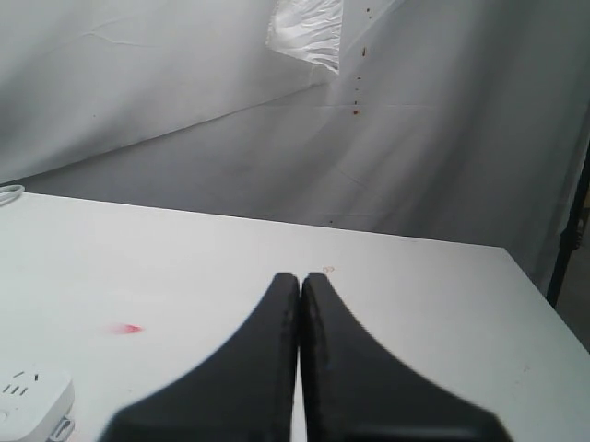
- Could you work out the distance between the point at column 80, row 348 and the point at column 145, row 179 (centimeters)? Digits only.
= 60.5
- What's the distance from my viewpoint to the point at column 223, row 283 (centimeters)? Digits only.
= 53.2
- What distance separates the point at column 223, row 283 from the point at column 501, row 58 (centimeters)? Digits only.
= 69.2
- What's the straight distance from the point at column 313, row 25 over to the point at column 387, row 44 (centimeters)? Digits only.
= 16.6
